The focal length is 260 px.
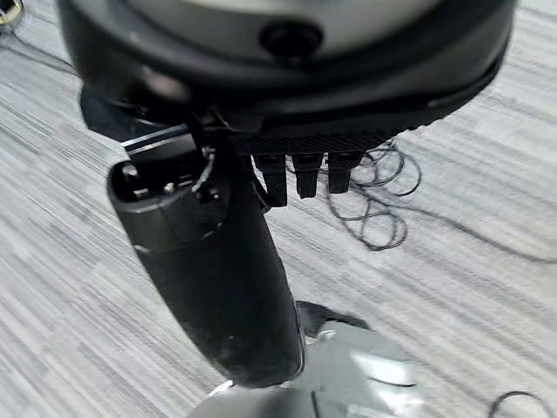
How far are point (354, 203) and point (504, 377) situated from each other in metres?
0.445

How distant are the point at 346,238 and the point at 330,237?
0.037 metres

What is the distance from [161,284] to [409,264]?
0.604 m

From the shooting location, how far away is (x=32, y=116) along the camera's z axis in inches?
33.89

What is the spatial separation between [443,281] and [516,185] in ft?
0.832

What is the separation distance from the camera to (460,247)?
558 millimetres

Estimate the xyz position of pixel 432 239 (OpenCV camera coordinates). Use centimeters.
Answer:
(33.6, 5.0, 57.1)

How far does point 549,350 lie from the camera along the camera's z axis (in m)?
0.496

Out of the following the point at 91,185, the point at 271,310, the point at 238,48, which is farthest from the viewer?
the point at 91,185

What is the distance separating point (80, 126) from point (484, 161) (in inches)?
42.47

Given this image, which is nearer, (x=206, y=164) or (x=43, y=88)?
(x=206, y=164)

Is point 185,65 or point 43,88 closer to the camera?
point 185,65

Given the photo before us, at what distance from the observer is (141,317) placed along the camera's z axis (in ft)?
2.162

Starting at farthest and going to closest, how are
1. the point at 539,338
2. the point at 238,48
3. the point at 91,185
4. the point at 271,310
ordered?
the point at 91,185
the point at 539,338
the point at 271,310
the point at 238,48

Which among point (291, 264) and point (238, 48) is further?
point (291, 264)

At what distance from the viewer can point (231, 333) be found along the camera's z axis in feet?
0.246

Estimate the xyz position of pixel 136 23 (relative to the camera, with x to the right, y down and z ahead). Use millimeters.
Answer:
(-22, -30, 41)

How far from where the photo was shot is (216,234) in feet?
0.204

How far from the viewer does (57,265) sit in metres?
0.745

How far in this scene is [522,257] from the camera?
53.2 cm

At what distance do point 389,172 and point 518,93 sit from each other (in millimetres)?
318

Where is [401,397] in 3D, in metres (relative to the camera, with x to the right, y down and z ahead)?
(0.129, 0.189, 0.275)

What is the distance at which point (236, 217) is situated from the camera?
6.5cm
